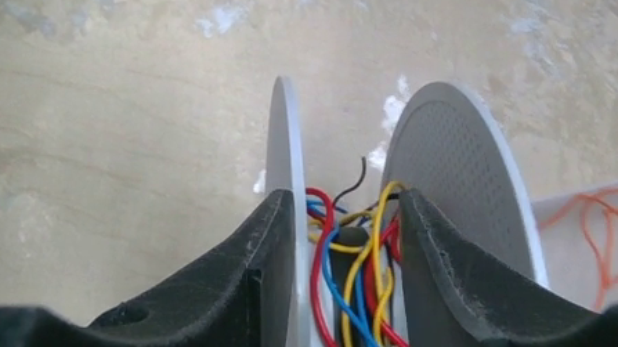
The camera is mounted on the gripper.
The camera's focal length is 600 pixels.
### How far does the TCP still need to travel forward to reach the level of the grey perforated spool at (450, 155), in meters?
Around 0.041 m to go.

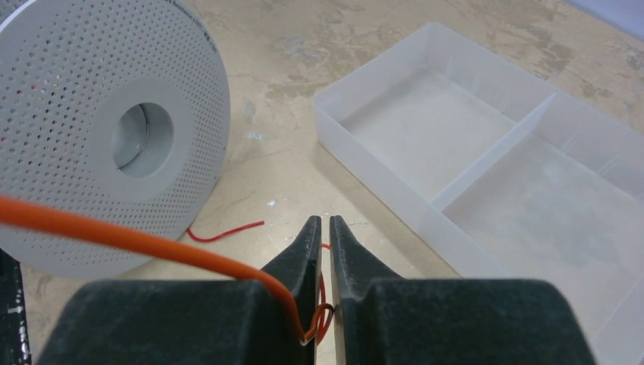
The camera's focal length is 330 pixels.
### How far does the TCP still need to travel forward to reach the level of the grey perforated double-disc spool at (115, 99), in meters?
Around 0.085 m to go.

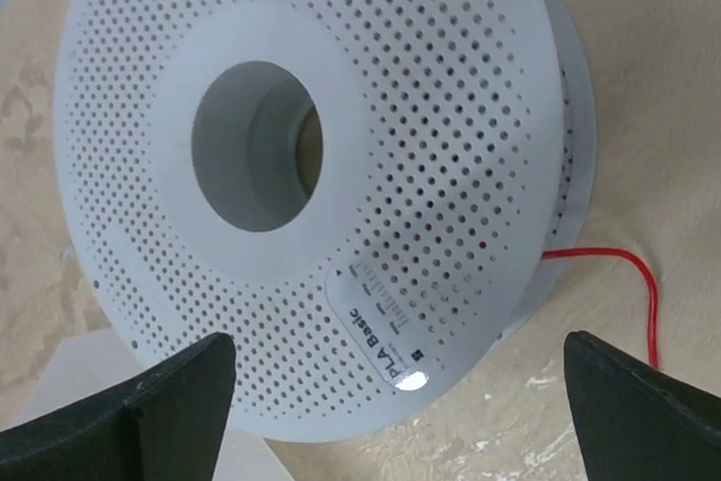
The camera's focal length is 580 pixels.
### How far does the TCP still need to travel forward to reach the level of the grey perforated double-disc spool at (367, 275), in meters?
Around 0.029 m to go.

